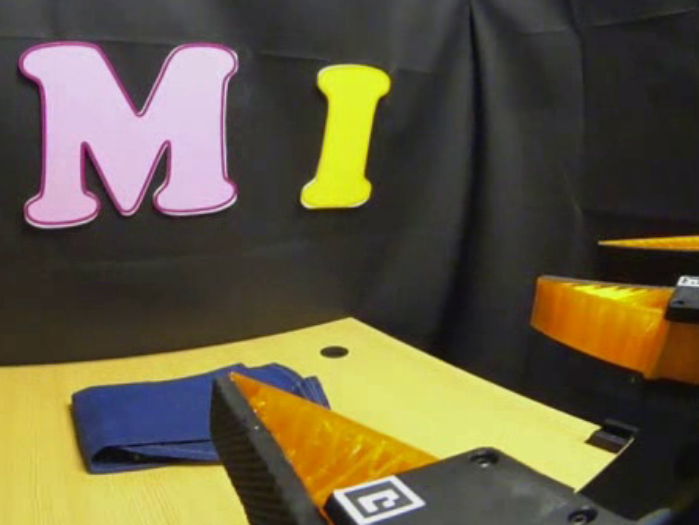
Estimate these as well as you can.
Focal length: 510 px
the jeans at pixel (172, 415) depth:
71.4 centimetres
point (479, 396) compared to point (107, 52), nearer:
Point (107, 52)
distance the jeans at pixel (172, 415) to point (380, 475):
69.4 centimetres
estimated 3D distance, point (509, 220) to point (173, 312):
83.3 centimetres
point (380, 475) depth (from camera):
10.6 centimetres
